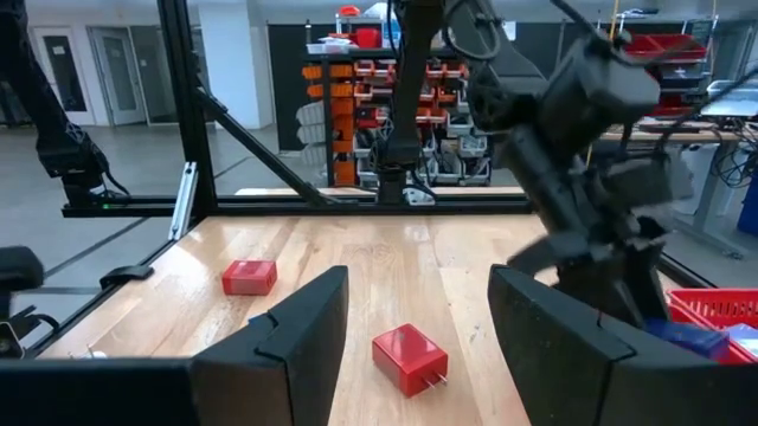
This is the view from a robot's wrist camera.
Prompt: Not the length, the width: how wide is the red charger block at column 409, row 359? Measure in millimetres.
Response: About 62 mm

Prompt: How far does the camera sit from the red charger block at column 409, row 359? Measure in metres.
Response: About 0.333 m

